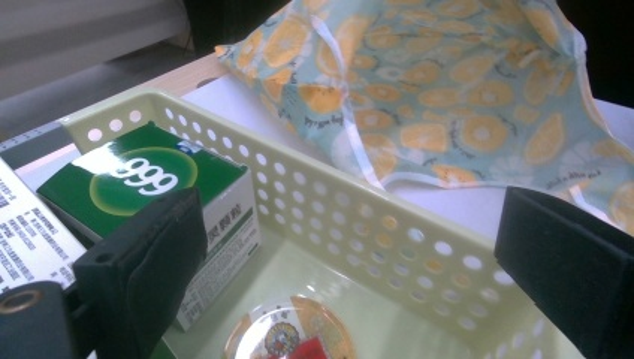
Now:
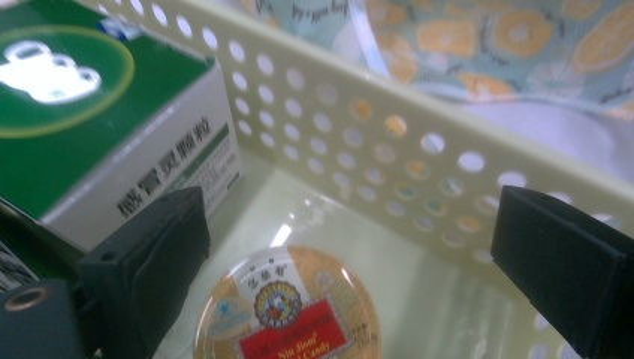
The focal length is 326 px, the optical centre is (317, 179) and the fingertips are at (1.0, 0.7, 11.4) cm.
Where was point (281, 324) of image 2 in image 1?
[283, 354]
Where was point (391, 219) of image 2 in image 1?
[371, 280]
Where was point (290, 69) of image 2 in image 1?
[296, 171]
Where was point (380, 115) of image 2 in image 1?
[355, 203]
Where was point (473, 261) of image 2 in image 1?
[437, 314]
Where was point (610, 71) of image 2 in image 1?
[549, 164]
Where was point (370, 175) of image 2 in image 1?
[353, 245]
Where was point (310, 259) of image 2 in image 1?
[307, 307]
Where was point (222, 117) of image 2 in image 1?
[249, 203]
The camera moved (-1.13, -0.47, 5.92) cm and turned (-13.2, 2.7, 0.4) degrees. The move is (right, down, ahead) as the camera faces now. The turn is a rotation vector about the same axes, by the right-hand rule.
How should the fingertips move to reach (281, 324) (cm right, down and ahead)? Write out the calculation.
In image 1: (283, 354)
Lens distortion: small
With the camera's turn undone = (283, 354) rotated by (13.2, -2.7, -0.4) degrees = (272, 267)
Disparity in y = 267 − 324 = -57 px
Pixels from centre = 267 − 179 = 88 px
Depth = (focal length × move down − pixels from centre × move ahead) ÷ disparity = (326 × (-0.47) − 88 × 5.92) ÷ (-57) = (-153.22 − 520.96) ÷ (-57) = -674.18 ÷ (-57) = 11.8 cm
Right of the camera = (x − centre x) × depth ÷ focal length = (281 − 317) × 11.8 ÷ 326 = -1.3 cm
Down from the camera = (y − centre y) × depth ÷ focal length = (324 − 179) × 11.8 ÷ 326 = 5.2 cm
From the fingertips = (right, down, depth) − fingertips = (-1.3, 5.2, 11.8) − (1.0, 0.7, 11.4) = (-2.3, 4.5, 0.4) cm
Between the fingers? no
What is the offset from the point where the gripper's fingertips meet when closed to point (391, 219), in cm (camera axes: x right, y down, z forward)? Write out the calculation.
In image 1: (371, 280)
Lens distortion: small
With the camera's turn undone = (371, 280) rotated by (13.2, -2.7, -0.4) degrees = (354, 201)
Disparity in x = 354 − 391 = -37 px
Pixels from centre = 354 − 317 = 37 px
Depth = (focal length × move right − pixels from centre × move ahead) ÷ disparity = (326 × (-1.13) − 37 × 5.92) ÷ (-37) = (-368.38 − 219.04) ÷ (-37) = -587.42 ÷ (-37) = 15.9 cm
Right of the camera = (x − centre x) × depth ÷ focal length = (391 − 317) × 15.9 ÷ 326 = 3.6 cm
Down from the camera = (y − centre y) × depth ÷ focal length = (219 − 179) × 15.9 ÷ 326 = 2.0 cm
From the fingertips = (right, down, depth) − fingertips = (3.6, 2.0, 15.9) − (1.0, 0.7, 11.4) = (2.6, 1.3, 4.5) cm
Between the fingers? no
